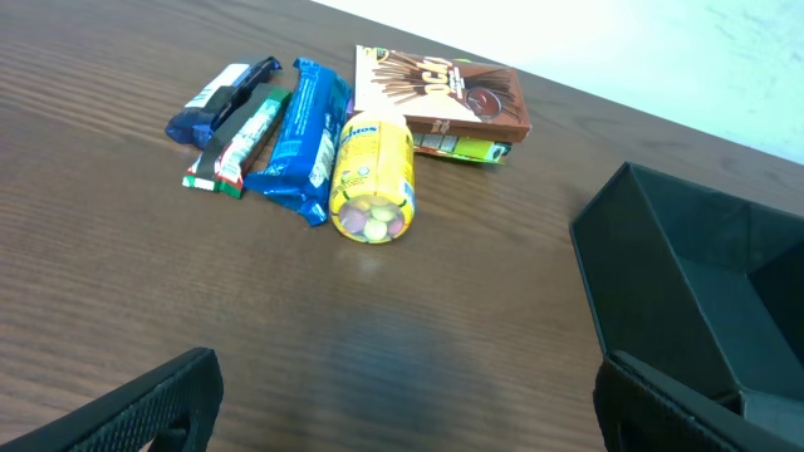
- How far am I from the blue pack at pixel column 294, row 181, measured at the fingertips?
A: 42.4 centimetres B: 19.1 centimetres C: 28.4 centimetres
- B
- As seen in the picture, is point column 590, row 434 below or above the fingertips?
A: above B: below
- B
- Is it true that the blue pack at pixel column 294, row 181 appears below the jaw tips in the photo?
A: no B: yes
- A
